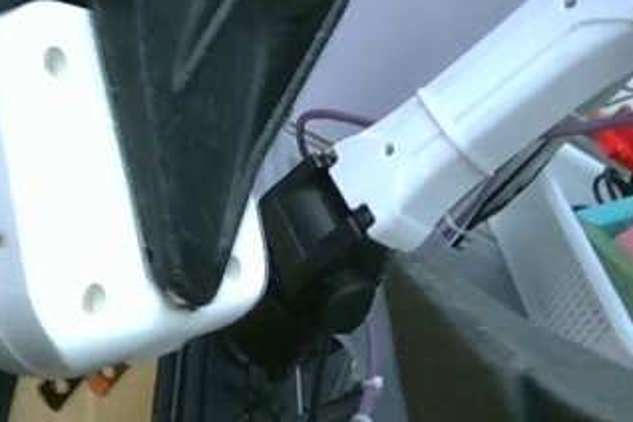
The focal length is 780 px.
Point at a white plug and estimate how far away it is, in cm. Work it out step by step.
Location: (58, 297)
Edge pixels: (38, 3), (132, 361)
Apparent size = √((132 − 38)² + (361 − 3)²) = 370 px
Actual size ≈ 5.4 cm
Depth = focal length × actual size / apparent size = 780 × 5.4 / 370 = 11.4 cm
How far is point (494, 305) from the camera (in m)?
0.11
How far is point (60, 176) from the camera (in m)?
0.11
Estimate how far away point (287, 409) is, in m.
0.51
